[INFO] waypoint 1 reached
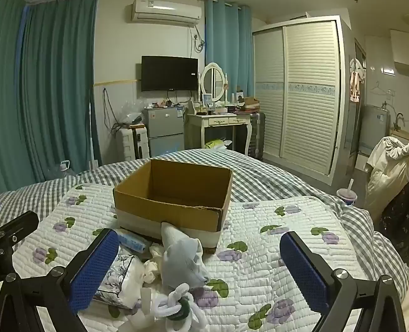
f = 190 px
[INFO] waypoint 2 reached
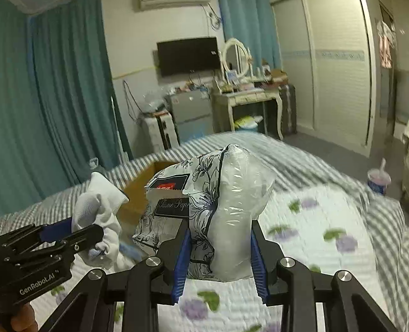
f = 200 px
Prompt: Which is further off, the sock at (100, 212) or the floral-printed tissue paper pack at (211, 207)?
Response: The sock is farther.

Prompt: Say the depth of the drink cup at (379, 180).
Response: It's 0.45 meters away.

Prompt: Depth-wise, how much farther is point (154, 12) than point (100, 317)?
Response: Just about 1.66 meters.

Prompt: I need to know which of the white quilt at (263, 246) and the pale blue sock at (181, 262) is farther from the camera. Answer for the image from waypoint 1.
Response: Looks like the white quilt.

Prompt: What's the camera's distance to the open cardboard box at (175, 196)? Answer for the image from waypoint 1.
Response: About 0.52 meters.

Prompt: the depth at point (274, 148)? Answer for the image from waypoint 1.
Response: 2.69 meters.

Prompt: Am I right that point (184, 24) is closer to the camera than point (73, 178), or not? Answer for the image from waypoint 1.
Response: no

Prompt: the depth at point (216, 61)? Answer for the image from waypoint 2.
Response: 2.14 meters.

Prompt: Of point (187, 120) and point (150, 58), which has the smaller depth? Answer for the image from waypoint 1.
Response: Point (150, 58), I think.

